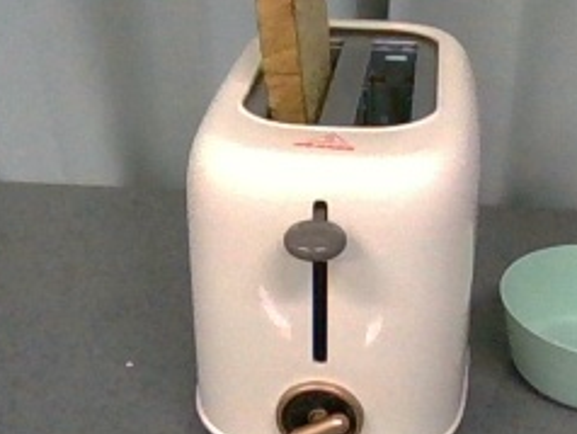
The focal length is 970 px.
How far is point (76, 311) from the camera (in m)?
0.60
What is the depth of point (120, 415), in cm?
50.7
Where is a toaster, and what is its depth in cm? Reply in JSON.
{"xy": [333, 229], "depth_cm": 37.6}
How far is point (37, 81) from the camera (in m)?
0.70
